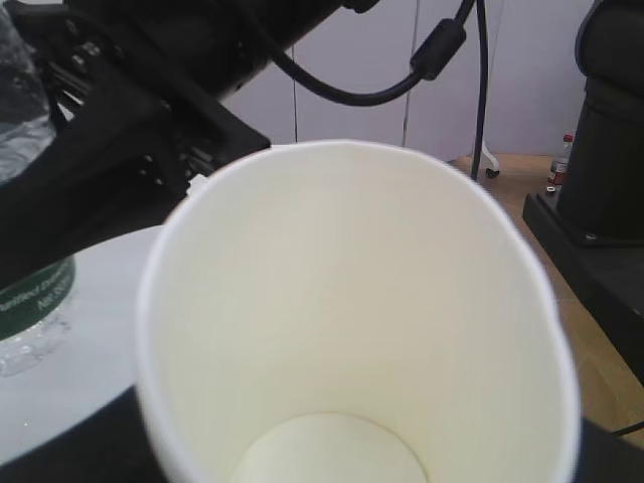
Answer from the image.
Tell me the distance from the viewpoint to point (610, 388).
A. 0.92 m B. 1.34 m C. 0.64 m D. 0.44 m
Answer:
B.
Checking: how far is point (604, 416) from my camera right now?
A. 0.72 m B. 1.26 m
Answer:
B.
If you measured from the camera, would point (344, 78) or point (497, 91) be closer?
A. point (497, 91) B. point (344, 78)
Answer:
B.
distance camera point (126, 272)
A. 0.37 m B. 0.18 m
Answer:
A.
what is distance of point (517, 32) to the camera
A. 2.13 m B. 1.41 m
Answer:
A.
